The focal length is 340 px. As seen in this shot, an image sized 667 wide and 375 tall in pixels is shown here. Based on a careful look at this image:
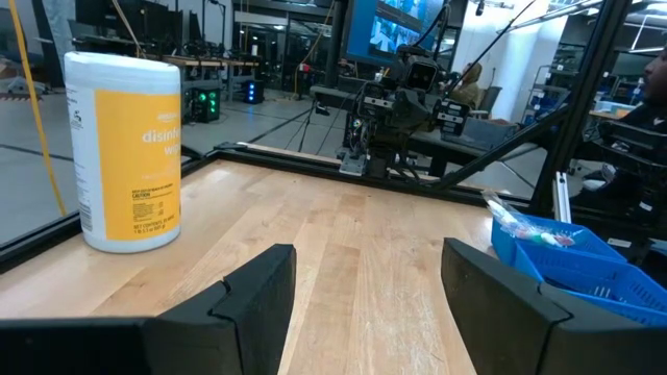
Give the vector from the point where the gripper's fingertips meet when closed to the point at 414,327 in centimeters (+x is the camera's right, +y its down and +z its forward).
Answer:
(7.0, 12.1, 23.5)

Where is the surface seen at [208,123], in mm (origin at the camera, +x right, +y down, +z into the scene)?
(-1391, -738, 3672)

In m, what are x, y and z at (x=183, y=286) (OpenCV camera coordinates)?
(-0.161, 0.102, 0.355)

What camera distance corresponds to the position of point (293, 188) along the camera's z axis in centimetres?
67.8

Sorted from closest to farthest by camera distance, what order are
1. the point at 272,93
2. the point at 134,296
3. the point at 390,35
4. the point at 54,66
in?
1. the point at 134,296
2. the point at 390,35
3. the point at 54,66
4. the point at 272,93

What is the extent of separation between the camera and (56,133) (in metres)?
3.025

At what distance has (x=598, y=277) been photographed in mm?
460

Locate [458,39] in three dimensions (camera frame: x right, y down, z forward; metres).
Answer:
(1.613, -2.016, 4.447)

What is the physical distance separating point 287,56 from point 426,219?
198.18 inches

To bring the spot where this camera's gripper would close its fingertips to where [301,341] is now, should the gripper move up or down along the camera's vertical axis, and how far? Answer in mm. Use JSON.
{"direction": "down", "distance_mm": 118}

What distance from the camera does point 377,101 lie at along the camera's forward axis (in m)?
0.563

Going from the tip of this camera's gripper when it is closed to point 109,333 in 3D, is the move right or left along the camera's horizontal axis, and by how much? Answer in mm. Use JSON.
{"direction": "left", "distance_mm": 34}

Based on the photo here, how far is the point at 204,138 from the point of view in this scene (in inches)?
122.50

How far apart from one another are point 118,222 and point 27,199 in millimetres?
2279

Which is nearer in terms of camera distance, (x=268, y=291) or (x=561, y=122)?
(x=268, y=291)

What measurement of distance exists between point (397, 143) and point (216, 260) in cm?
46.6

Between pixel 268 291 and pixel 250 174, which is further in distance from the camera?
pixel 250 174

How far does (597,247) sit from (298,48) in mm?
5200

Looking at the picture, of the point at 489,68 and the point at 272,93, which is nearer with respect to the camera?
the point at 489,68

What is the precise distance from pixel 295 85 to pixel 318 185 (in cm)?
476.6

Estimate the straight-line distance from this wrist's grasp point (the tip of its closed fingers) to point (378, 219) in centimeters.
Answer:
48.7

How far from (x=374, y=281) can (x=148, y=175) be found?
0.950 feet

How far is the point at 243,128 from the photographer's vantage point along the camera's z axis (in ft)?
11.945

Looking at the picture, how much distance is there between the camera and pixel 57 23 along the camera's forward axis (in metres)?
3.818

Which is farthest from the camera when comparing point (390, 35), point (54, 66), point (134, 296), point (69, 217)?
point (54, 66)

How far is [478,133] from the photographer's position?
1071mm

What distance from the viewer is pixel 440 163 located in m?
1.162
